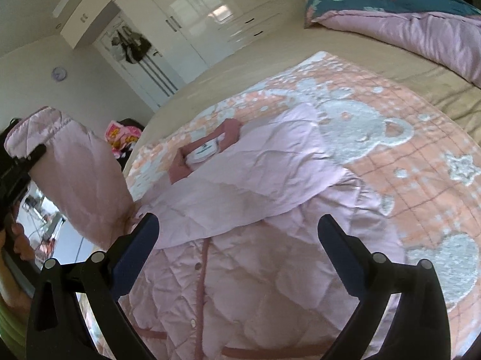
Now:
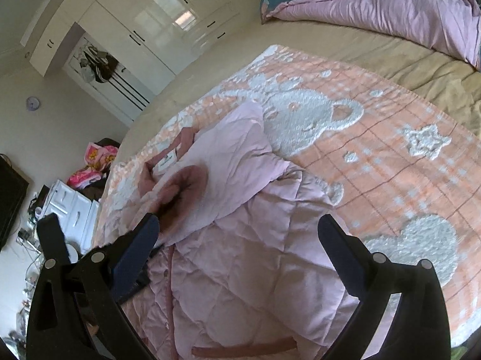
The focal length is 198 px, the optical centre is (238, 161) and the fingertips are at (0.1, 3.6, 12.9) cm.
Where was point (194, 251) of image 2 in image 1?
[237, 247]
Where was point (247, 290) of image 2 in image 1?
[299, 292]
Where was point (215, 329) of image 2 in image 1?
[255, 329]
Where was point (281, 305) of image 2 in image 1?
[335, 307]
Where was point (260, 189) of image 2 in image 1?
[319, 192]
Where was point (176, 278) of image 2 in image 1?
[212, 273]
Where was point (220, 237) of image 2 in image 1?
[270, 235]
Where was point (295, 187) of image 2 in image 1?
[354, 194]
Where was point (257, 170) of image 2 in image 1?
[318, 173]
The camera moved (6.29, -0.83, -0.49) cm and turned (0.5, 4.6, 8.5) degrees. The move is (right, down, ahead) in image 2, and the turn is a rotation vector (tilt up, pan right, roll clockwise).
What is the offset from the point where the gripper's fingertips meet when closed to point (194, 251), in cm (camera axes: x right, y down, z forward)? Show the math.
Same point in image 1: (237, 247)
Lens distortion: too large to triangulate
Depth ≈ 27.3 cm
Right of the camera ≈ -6.7 cm
Down from the camera ≈ 13.7 cm
From the fingertips = (right, down, depth) − fingertips = (-6.7, 13.7, 27.3) − (0.1, 3.6, 12.9) = (-6.8, 10.1, 14.4) cm
Would closing now pinch that exact spot? no
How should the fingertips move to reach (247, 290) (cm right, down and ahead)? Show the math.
Same point in image 1: (299, 292)
Lens distortion: too large to triangulate
Depth ≈ 18.6 cm
Right of the camera ≈ 0.9 cm
Down from the camera ≈ 14.5 cm
From the fingertips = (right, down, depth) − fingertips = (0.9, 14.5, 18.6) − (0.1, 3.6, 12.9) = (0.8, 10.9, 5.7) cm
Would closing now pinch that exact spot? no
